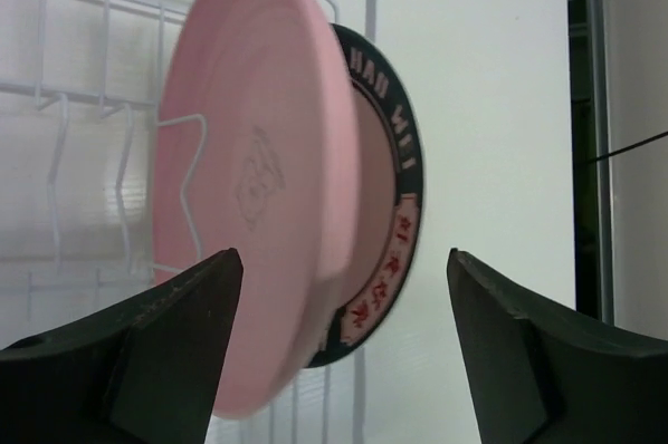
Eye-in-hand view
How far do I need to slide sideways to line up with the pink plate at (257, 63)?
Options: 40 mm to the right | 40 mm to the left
40 mm to the left
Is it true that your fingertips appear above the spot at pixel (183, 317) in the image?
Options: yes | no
yes
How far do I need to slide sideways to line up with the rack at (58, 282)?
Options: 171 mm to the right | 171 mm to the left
171 mm to the left
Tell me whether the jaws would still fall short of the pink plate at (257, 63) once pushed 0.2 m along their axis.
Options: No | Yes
No
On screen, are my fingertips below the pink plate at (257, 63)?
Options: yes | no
yes
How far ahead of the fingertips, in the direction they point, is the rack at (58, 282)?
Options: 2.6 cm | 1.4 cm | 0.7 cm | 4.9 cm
4.9 cm
